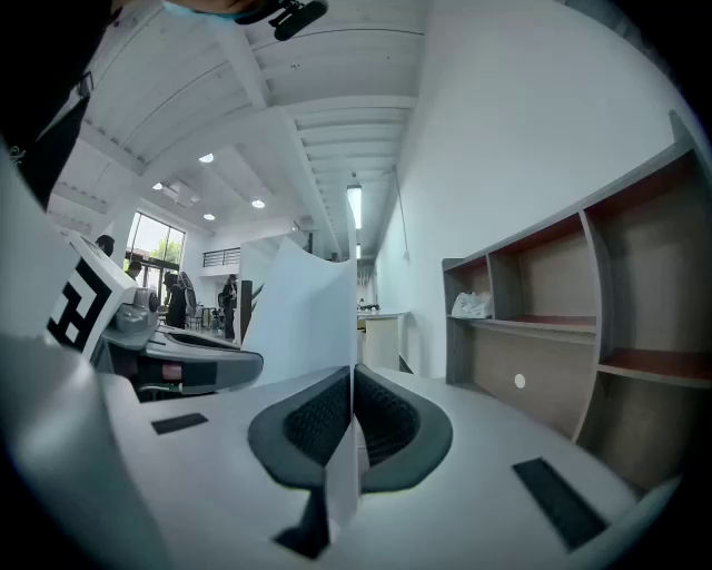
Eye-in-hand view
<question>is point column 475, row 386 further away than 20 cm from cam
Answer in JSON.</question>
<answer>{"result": true}</answer>
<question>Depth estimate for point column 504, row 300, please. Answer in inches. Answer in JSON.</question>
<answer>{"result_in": 16.4}</answer>
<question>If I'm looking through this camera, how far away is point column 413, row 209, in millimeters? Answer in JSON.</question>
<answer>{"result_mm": 1500}</answer>
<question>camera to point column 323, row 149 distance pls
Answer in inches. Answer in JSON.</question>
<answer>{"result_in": 65.7}</answer>
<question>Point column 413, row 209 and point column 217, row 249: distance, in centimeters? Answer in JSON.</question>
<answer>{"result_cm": 615.8}</answer>
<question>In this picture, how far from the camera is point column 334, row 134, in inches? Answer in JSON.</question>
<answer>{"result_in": 57.6}</answer>
